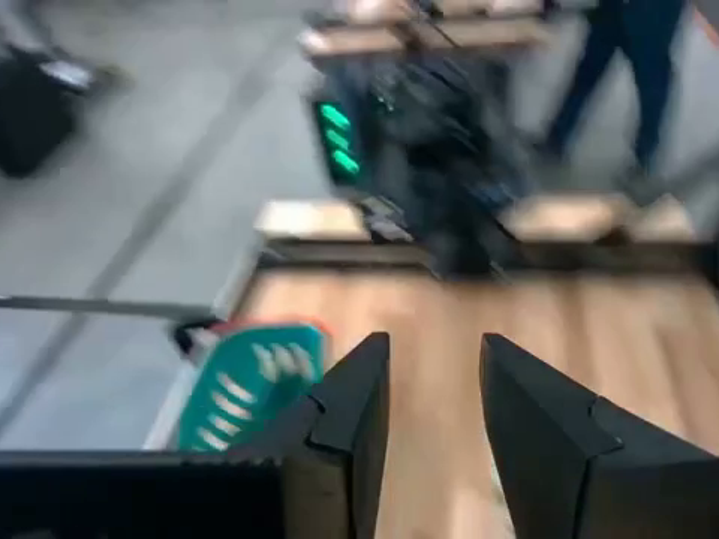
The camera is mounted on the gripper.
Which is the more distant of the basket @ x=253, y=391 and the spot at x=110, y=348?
spot at x=110, y=348
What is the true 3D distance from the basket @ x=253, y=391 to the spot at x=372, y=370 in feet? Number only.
2.1
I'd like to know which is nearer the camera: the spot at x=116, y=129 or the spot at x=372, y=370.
spot at x=372, y=370
